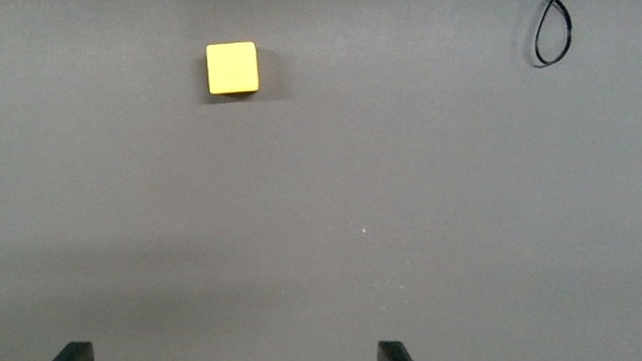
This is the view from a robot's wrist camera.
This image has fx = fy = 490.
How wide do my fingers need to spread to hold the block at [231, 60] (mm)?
50 mm.
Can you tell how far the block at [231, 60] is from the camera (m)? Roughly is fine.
0.50 m.
